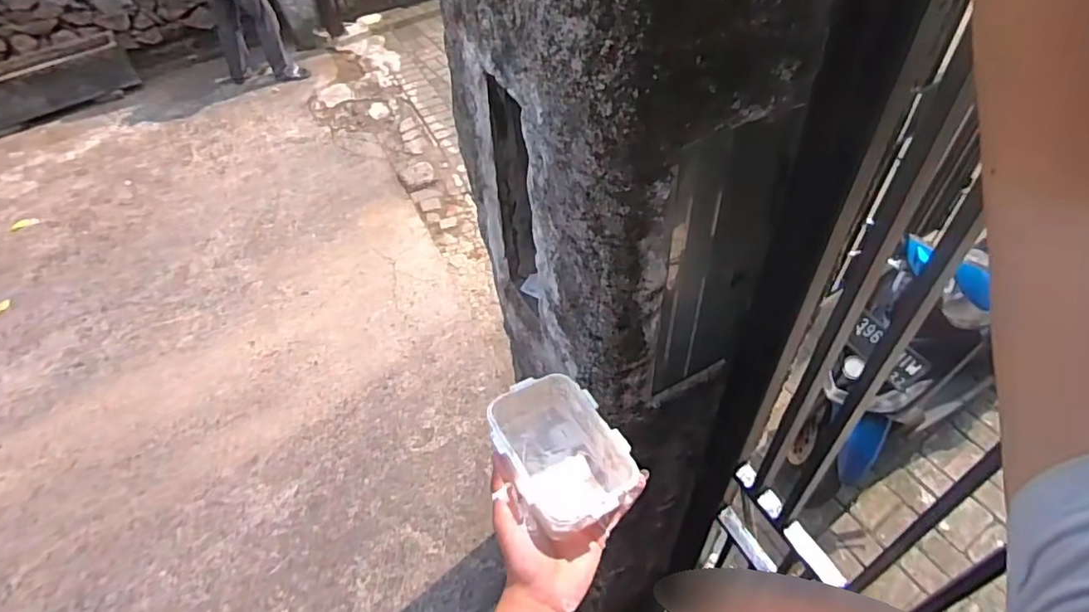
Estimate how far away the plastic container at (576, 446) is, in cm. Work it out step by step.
Opposite edges: (526, 379), (586, 529)
Physical size ≈ 15.2 cm
Apparent size = √((586 − 526)² + (529 − 379)²) = 162 px
Focal length ≈ 570 px
Distance = focal length × physical size / apparent size = 570 × 15.2 / 162 = 53.5 cm
